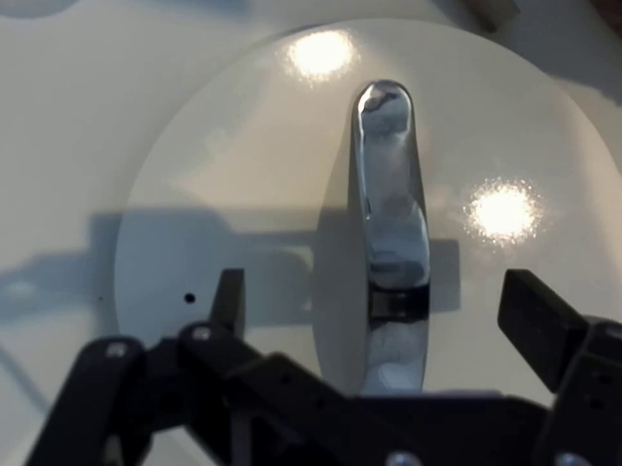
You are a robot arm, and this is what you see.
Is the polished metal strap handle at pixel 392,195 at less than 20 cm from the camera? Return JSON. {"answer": true}
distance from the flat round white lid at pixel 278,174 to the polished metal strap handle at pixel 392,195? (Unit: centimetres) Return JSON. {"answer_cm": 4.4}
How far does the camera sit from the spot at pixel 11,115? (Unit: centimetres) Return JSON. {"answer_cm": 18.2}
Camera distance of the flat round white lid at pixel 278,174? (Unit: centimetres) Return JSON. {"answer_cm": 18.2}
